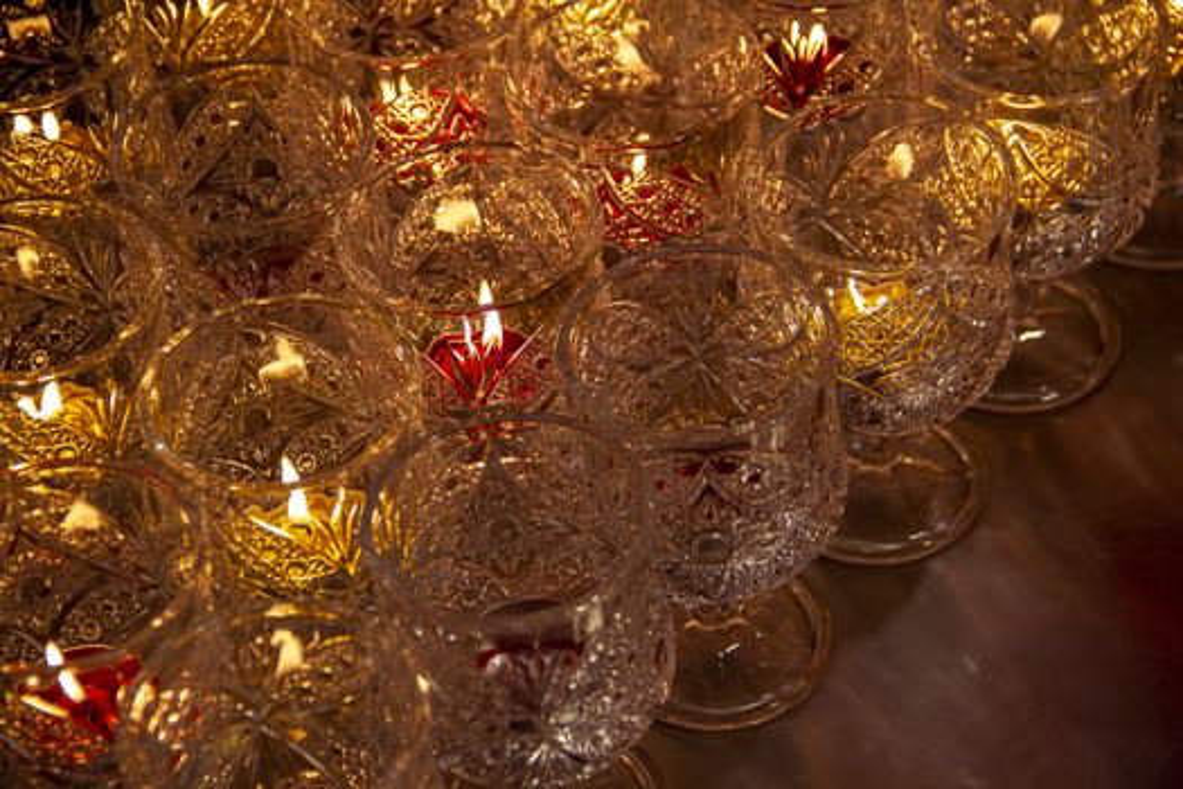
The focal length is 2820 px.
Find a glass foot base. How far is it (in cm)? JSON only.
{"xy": [749, 661], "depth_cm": 85.4}
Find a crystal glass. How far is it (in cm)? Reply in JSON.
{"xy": [724, 458], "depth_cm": 75.8}
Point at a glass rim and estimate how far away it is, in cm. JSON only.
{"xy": [526, 618], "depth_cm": 70.9}
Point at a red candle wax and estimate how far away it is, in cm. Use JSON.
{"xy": [487, 368], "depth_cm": 81.4}
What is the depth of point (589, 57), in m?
0.916
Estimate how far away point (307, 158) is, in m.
0.887
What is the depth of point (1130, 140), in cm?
86.9
